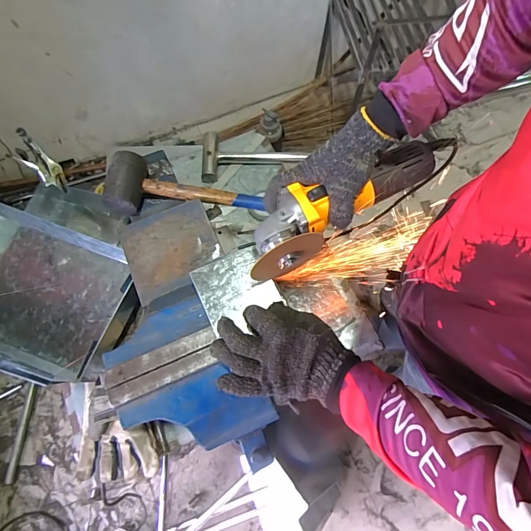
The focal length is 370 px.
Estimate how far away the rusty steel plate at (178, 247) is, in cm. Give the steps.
Endpoints: (130, 270), (217, 235)
Physical size ≈ 15.6 cm
Apparent size = √((217 - 130)² + (270 - 235)²) = 94 px
Distance from the camera = focal length · physical size / apparent size = 370 · 15.6 / 94 = 61.4 cm
